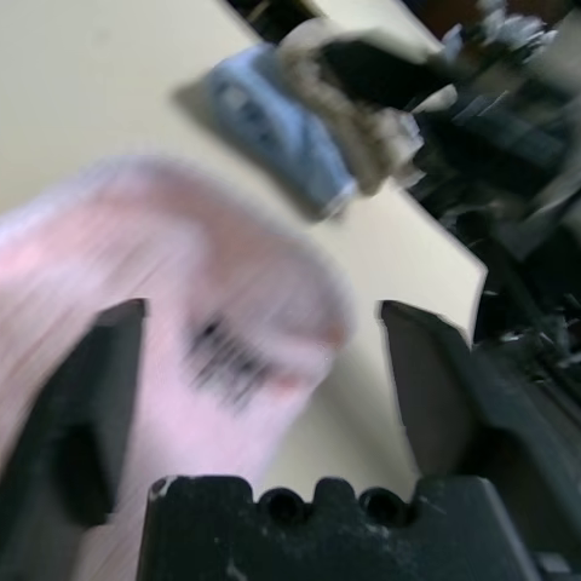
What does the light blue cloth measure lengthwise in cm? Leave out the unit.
16
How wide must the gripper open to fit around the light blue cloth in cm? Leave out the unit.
6
